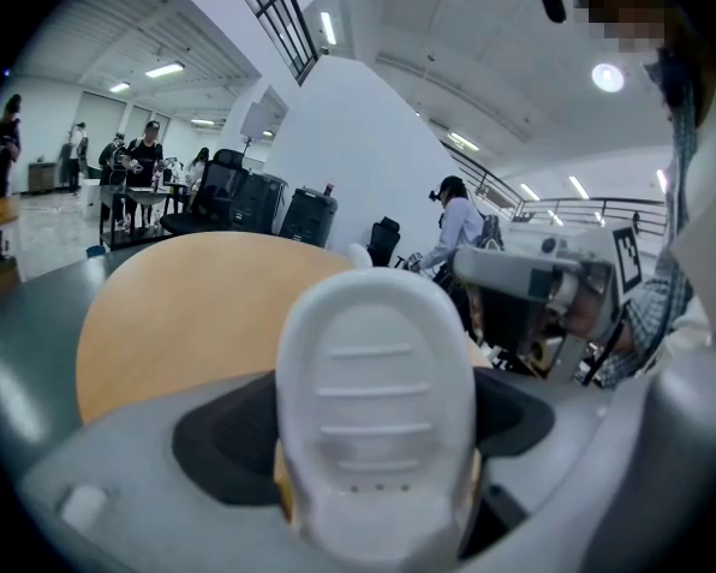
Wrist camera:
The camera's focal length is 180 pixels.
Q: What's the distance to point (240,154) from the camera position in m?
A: 1.26 m
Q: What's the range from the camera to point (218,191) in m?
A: 1.29 m
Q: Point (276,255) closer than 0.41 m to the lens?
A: no
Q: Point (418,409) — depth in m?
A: 0.07 m
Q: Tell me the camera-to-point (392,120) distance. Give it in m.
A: 2.02 m
